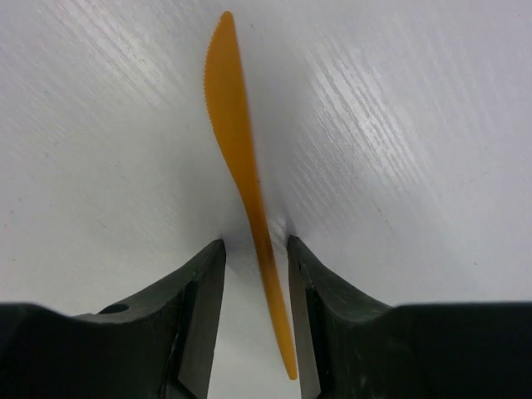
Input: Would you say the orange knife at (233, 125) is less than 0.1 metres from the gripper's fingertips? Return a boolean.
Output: True
